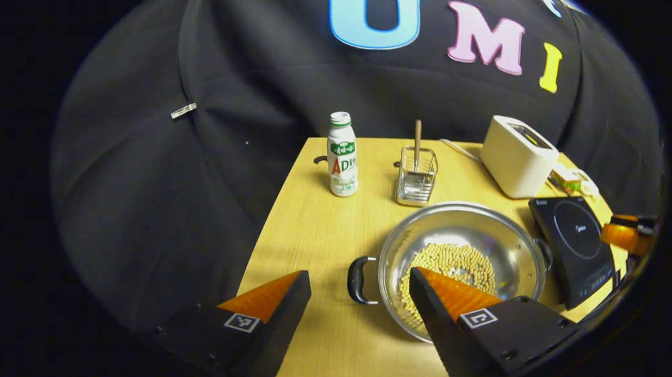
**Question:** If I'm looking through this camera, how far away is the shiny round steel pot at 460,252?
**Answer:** Its depth is about 28.5 cm.

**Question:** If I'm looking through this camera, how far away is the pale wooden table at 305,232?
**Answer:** Its depth is about 37.0 cm.

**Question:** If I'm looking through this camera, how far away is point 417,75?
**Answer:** Its depth is about 54.4 cm.

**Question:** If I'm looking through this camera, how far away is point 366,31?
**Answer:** Its depth is about 45.0 cm.

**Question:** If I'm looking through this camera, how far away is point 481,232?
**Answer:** Its depth is about 28.5 cm.

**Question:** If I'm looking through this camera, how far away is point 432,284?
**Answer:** Its depth is about 10.9 cm.

